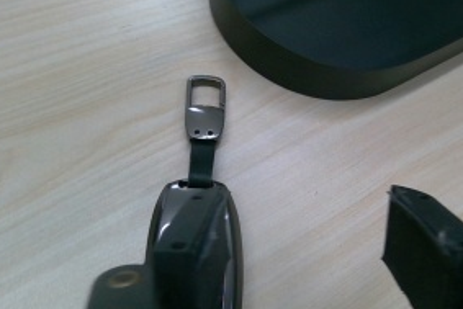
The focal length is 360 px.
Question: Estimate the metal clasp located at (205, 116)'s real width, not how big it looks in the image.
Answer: 20mm.

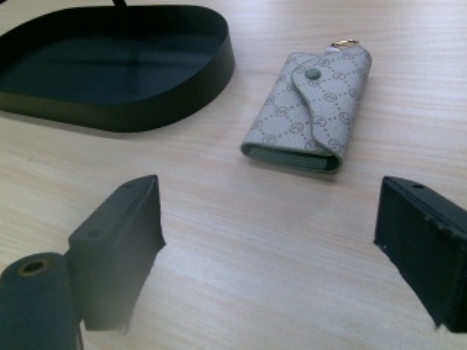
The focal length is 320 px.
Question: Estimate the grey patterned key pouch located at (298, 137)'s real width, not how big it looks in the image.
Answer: 59mm.

